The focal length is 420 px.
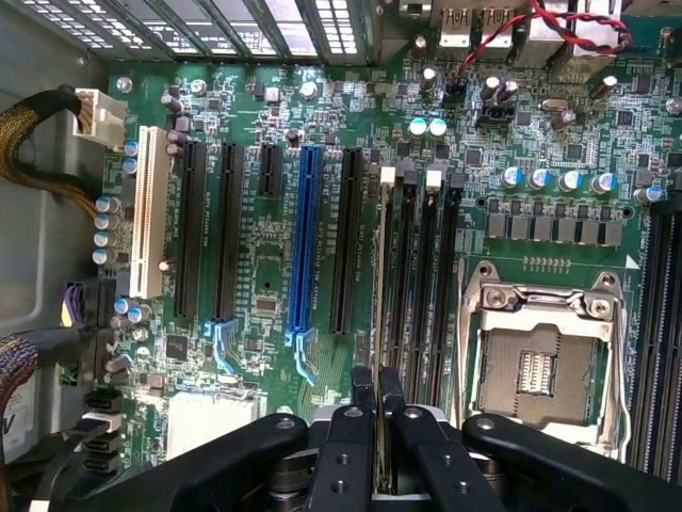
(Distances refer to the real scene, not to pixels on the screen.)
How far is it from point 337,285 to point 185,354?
0.090 metres

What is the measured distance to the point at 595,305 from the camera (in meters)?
0.190

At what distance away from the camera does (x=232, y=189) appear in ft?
0.687

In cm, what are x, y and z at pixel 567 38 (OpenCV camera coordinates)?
(8.9, -8.7, 16.3)

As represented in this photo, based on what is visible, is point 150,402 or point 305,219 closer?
point 305,219

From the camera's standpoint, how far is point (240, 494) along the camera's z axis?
3.54 inches

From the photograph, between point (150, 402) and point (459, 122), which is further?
point (150, 402)

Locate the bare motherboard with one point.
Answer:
[249,266]

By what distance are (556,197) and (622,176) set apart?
0.031 m

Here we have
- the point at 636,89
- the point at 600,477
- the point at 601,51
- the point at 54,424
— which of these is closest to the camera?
the point at 600,477

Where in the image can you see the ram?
(382, 266)

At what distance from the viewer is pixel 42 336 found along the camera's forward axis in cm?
15.9

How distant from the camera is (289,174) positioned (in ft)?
0.695

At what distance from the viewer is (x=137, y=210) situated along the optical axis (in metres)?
0.207

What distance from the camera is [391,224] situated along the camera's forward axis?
20.3cm

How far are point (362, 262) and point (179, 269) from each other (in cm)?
9.2

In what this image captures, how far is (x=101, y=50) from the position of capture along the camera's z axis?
21.0 centimetres

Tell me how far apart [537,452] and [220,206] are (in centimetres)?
17.1

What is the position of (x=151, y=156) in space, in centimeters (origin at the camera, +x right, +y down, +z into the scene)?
(-9.3, -5.1, 20.5)
